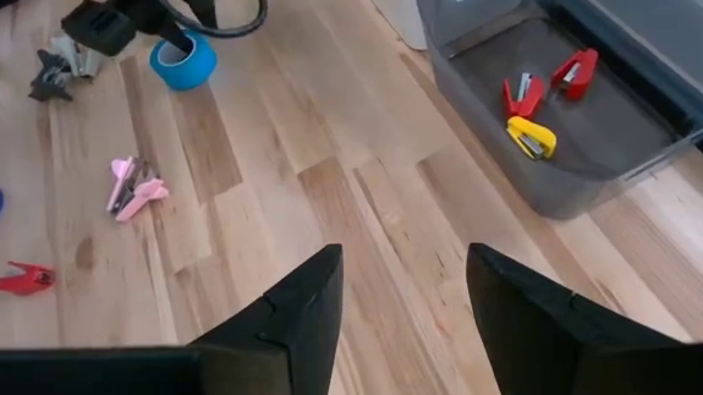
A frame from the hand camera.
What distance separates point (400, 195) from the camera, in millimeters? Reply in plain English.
From the lens, point (400, 195) is about 313 millimeters away.
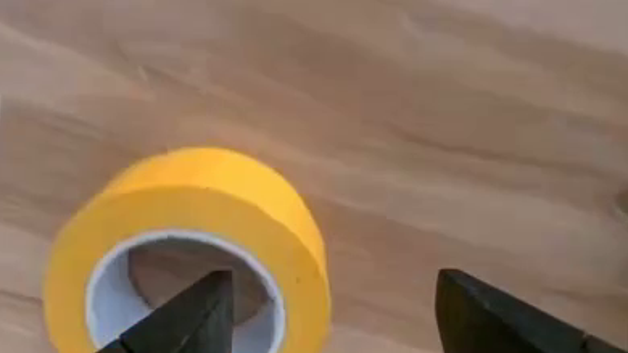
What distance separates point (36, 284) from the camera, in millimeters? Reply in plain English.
From the lens, point (36, 284) is about 133 millimeters away.
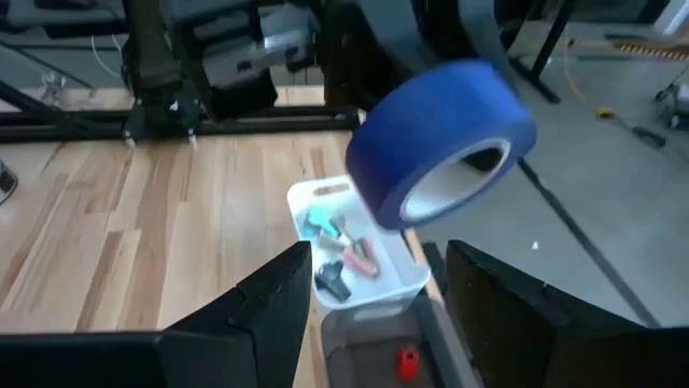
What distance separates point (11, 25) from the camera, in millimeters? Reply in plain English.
From the lens, point (11, 25) is about 812 millimeters away.
